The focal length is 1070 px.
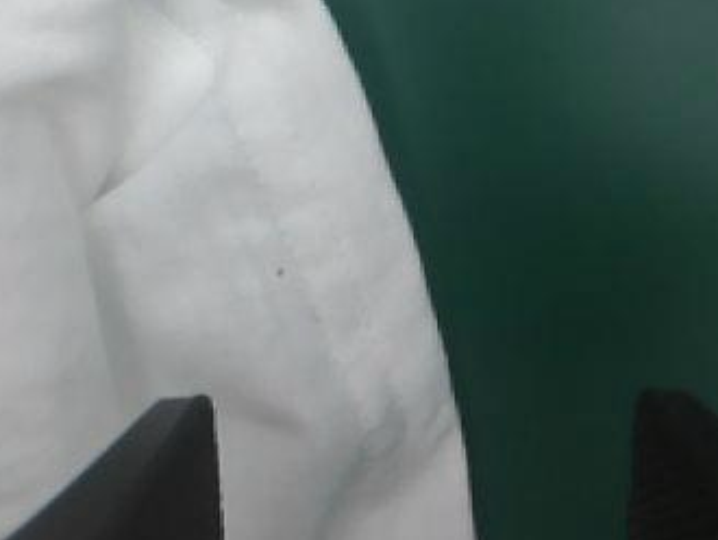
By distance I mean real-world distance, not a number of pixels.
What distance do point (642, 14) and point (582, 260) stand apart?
0.040m

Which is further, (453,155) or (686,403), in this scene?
(453,155)

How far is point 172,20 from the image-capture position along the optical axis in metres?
0.165

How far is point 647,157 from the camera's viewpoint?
0.169 m

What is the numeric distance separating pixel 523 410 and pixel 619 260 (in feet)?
0.098

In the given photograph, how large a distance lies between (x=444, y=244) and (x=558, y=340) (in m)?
0.025

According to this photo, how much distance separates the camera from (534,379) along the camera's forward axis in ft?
0.589

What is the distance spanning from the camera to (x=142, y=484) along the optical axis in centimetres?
9.9

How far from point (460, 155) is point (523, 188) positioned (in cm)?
1.2

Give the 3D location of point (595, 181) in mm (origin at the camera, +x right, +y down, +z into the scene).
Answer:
(38, -14, 171)

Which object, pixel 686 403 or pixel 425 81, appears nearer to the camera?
pixel 686 403

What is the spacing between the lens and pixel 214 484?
12.1 centimetres

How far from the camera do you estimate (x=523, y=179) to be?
6.77 inches

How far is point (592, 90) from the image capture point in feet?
0.549

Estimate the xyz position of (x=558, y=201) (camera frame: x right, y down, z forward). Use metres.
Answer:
(0.032, -0.011, 0.172)

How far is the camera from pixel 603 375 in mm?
178

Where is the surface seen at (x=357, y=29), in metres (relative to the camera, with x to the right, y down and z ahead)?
(0.000, -0.038, 0.169)

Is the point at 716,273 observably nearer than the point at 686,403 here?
No

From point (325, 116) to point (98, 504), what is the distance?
0.080m

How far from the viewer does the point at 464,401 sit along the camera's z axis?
0.182 meters

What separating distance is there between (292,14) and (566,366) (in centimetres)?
7.3
